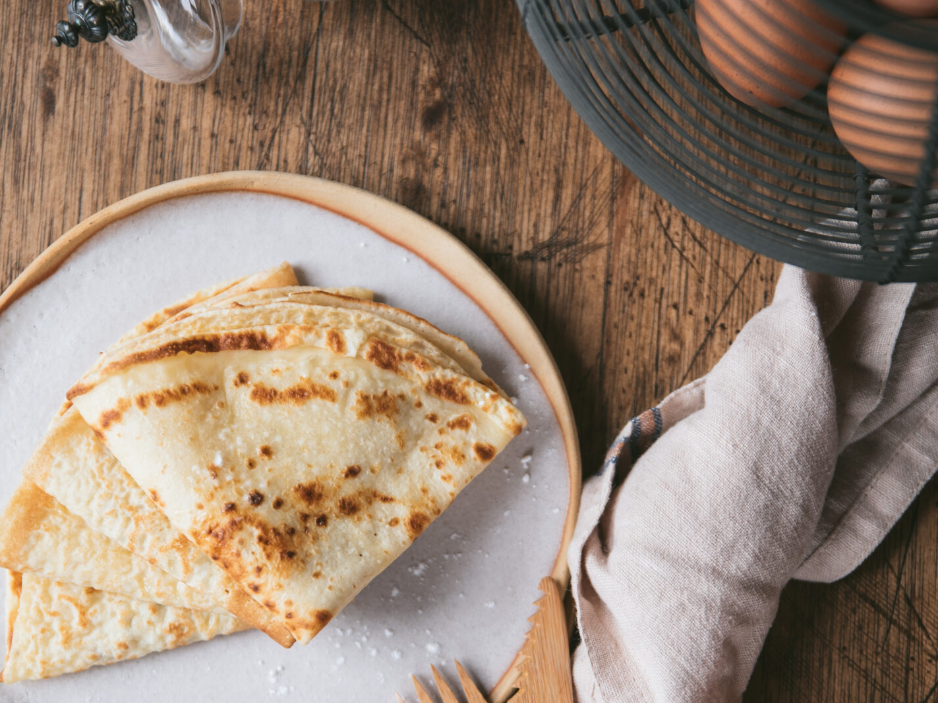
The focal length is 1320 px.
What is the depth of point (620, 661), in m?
0.40
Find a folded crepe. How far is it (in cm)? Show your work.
Position in the image: (298, 437)
Endpoints: (68, 400), (503, 447)
Apparent size = √((503 - 68)² + (447 - 400)²) = 438 px
Real size ≈ 13.0 cm
Depth = focal length · real size / apparent size = 1320 · 13.0 / 438 = 39.2 cm
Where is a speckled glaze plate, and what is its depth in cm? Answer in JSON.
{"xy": [244, 696], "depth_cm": 42.6}
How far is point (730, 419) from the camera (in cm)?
39.5
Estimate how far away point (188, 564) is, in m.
0.40
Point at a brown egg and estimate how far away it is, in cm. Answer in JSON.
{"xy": [770, 7], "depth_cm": 32.9}
